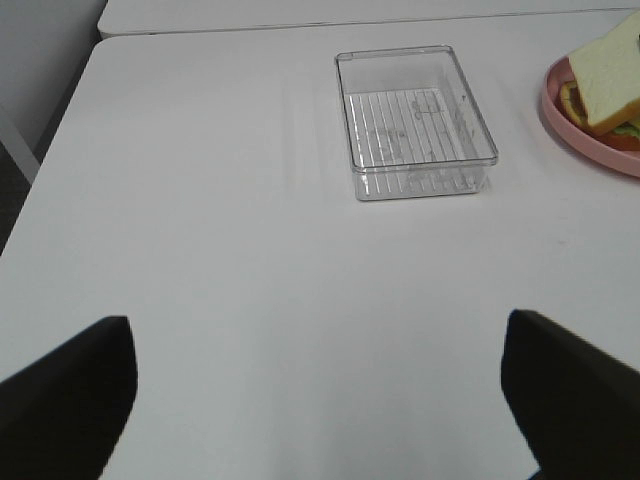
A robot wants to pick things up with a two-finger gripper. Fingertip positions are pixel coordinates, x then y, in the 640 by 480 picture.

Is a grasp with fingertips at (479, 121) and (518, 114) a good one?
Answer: No

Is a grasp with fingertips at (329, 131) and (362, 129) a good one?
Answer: Yes

